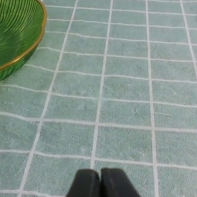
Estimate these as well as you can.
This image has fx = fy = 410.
> Tell me the distance from the viewpoint to the green plate at (15, 8). A rough figure will do.
Approximately 48 cm
> Am I right that the spot at (180, 146) is closer to the camera than the spot at (54, 62), or not? True or false?
True
> What's the length of the vector from the spot at (54, 62) to the spot at (81, 121)? A rough figure will do.
Approximately 10 cm
> Can you tell how far the spot at (161, 33) is from the camera? A rough figure will do.
Approximately 49 cm
